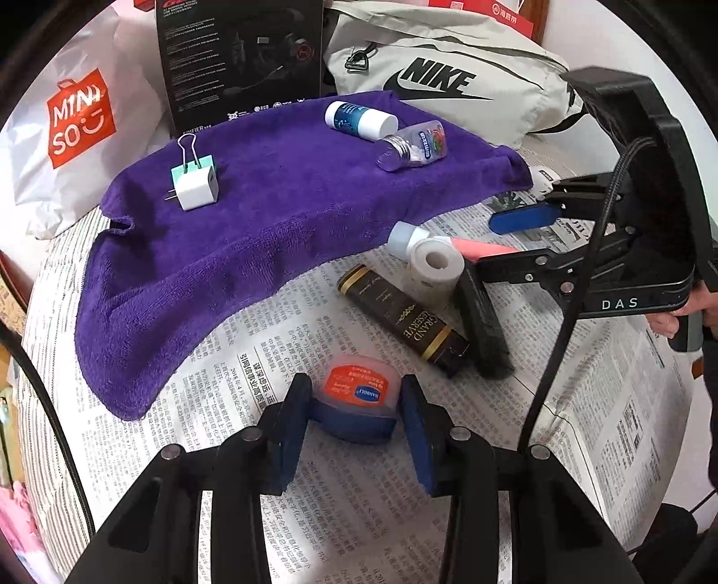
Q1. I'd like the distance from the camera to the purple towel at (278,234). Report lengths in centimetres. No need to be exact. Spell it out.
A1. Thirteen centimetres.

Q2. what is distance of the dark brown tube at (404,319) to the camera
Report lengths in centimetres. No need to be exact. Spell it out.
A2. Fourteen centimetres.

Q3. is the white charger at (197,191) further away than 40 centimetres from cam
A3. No.

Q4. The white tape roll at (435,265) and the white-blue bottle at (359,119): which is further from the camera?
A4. The white-blue bottle.

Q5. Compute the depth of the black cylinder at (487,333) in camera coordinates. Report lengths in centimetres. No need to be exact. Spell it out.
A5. Thirteen centimetres.

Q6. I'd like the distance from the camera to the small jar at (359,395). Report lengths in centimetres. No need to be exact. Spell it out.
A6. Ten centimetres.

